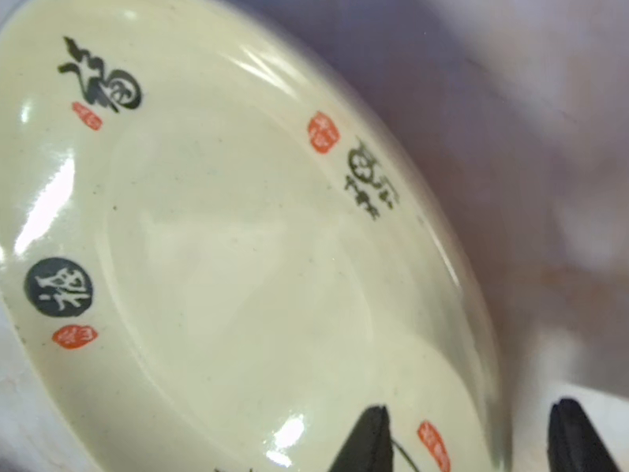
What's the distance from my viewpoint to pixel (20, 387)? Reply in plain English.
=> In this image, the depth of pixel (20, 387) is roughly 26.6 centimeters.
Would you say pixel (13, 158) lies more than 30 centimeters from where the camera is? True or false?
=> false
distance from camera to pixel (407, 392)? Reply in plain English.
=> The z-distance from the camera to pixel (407, 392) is 12.3 centimeters.
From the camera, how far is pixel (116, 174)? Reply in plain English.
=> The distance from the camera to pixel (116, 174) comes out to 15.5 centimeters.
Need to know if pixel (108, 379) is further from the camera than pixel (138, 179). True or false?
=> true
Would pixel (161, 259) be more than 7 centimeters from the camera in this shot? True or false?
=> true
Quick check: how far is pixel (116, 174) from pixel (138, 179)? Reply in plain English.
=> Between pixel (116, 174) and pixel (138, 179), the distance is 0.7 centimeters.
